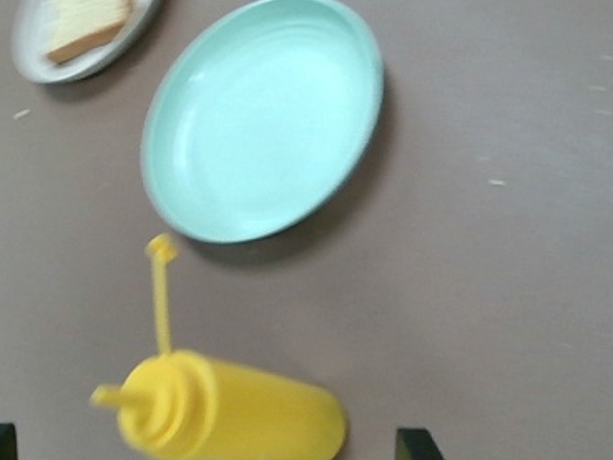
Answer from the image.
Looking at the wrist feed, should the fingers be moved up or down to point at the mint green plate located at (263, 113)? up
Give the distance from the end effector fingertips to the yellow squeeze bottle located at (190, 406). 10.7 centimeters
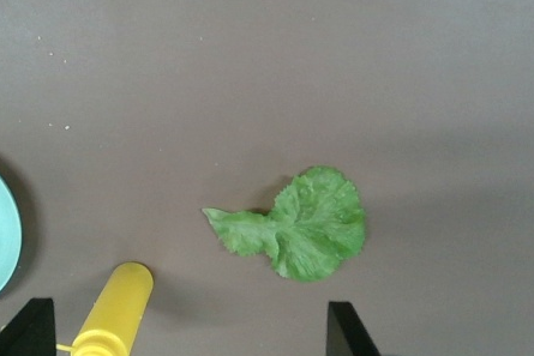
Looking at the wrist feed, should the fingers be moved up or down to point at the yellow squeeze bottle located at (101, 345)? down
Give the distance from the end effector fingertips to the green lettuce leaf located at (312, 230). 34.7 centimeters
